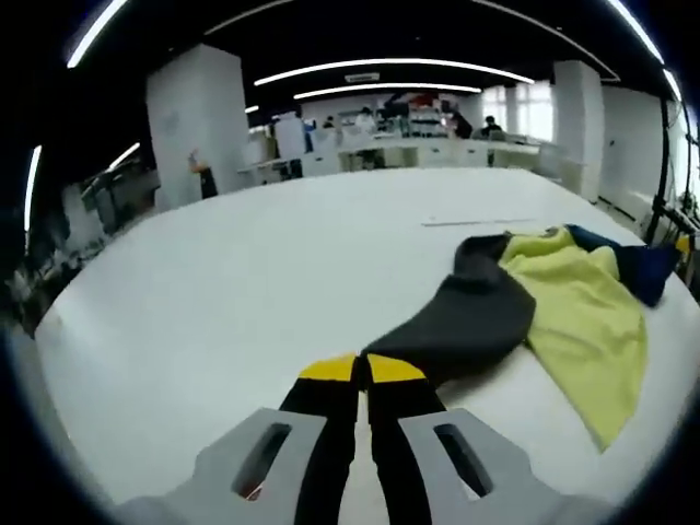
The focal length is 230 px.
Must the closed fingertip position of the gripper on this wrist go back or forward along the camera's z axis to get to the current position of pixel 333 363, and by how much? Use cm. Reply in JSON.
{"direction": "back", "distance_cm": 2.8}

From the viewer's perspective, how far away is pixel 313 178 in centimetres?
98.9

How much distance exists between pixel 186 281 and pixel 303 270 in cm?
26.9

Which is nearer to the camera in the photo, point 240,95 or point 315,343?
point 315,343

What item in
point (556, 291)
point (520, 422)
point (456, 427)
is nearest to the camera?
point (456, 427)

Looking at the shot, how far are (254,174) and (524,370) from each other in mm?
2701

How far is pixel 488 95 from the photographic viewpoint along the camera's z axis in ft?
13.519

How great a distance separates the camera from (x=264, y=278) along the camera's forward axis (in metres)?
0.361

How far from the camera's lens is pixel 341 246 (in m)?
0.412

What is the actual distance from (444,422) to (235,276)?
1.338ft

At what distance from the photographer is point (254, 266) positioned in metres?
0.396

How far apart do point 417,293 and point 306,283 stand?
0.521 ft

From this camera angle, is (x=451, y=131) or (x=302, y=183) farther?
(x=451, y=131)

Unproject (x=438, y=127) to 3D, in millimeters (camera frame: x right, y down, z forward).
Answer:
(1708, -2849, 4273)

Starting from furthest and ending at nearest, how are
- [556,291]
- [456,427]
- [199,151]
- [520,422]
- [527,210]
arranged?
[199,151] > [527,210] > [556,291] > [520,422] > [456,427]

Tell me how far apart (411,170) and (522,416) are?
95.7cm

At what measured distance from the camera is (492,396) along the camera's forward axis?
0.155 meters

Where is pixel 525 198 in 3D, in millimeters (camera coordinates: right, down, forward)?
(498, -180, 551)

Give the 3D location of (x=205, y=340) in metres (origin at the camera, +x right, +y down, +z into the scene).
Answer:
(-0.208, 0.111, 0.248)

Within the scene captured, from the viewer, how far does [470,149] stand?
2078mm

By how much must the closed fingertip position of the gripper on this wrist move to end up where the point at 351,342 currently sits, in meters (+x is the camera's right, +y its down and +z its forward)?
(-0.006, 0.040, 0.114)

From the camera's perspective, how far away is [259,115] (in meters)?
4.034

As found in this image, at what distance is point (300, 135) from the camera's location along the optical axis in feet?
6.750

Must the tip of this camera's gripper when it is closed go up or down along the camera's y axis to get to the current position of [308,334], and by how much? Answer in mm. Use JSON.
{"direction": "down", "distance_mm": 37}

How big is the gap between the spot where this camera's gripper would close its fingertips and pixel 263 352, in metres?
0.162

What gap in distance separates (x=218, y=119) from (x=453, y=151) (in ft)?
8.977

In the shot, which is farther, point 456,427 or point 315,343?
point 315,343
